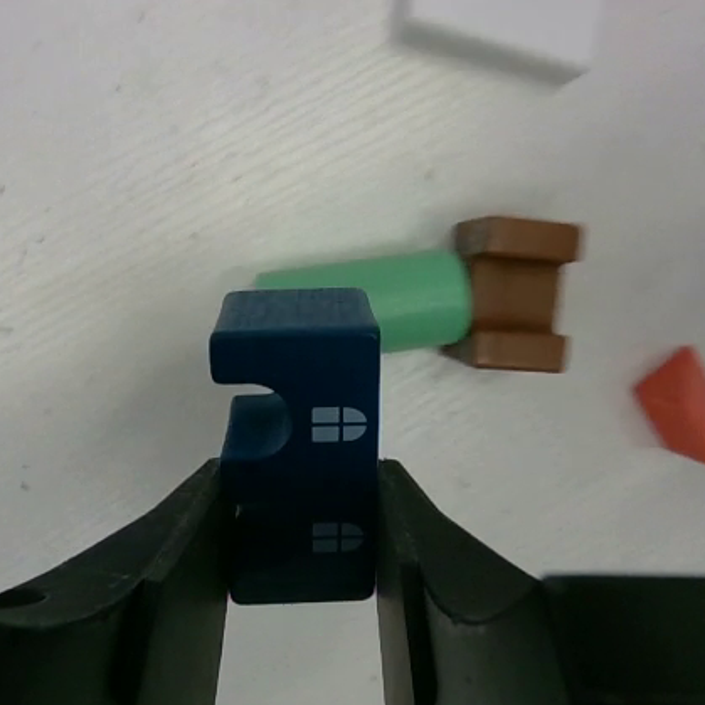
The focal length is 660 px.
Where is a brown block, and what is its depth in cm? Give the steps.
Pixel: (485, 350)
Edges: (446, 347), (566, 353)
Apparent size = √((566 − 446)² + (353 − 347)²) = 120 px
Real size ≈ 3.6 cm
Distance from the camera = focal length × real size ÷ apparent size = 660 × 3.6 ÷ 120 = 19.8 cm
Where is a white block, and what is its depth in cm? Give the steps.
Pixel: (534, 31)
Edges: (399, 35), (596, 35)
Apparent size = 596 − 399 = 197 px
Real size ≈ 6.0 cm
Distance from the camera = focal length × real size ÷ apparent size = 660 × 6.0 ÷ 197 = 20.1 cm
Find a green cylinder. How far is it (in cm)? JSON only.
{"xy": [418, 291], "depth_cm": 18.7}
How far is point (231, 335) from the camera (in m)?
0.114
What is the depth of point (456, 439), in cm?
22.7
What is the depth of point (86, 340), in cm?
19.9
